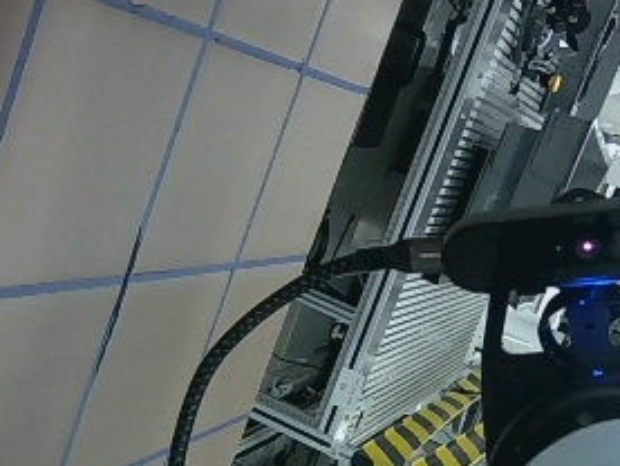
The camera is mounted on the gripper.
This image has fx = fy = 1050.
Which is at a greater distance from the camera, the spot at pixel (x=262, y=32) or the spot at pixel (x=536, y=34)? the spot at pixel (x=536, y=34)
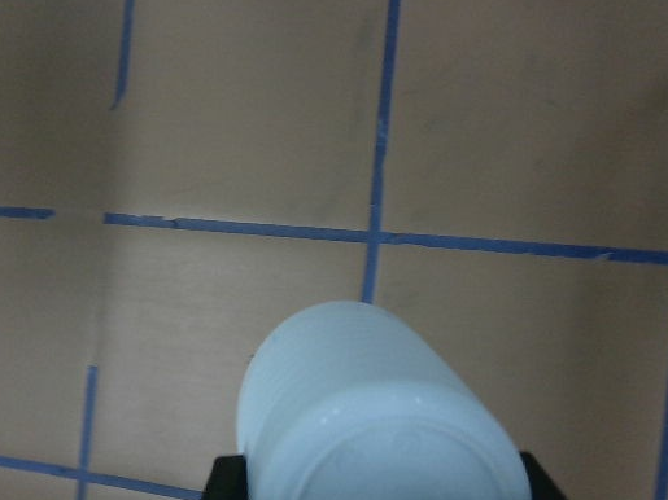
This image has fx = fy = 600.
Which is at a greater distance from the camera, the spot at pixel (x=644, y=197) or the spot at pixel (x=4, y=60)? the spot at pixel (x=4, y=60)
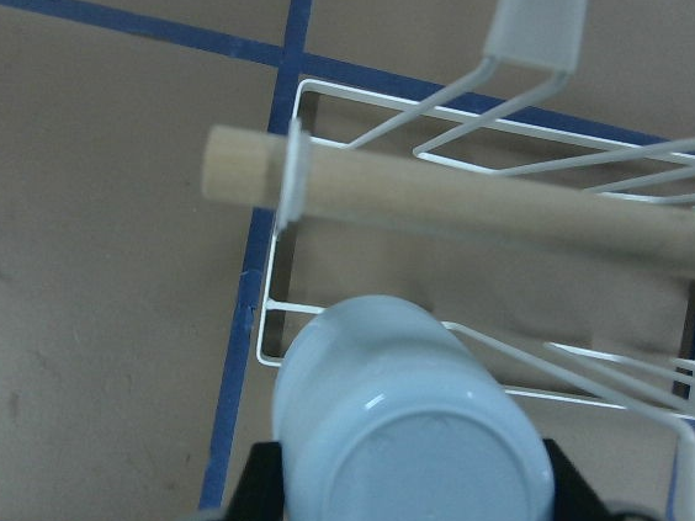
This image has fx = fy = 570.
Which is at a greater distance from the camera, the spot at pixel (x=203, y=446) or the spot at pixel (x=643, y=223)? the spot at pixel (x=203, y=446)
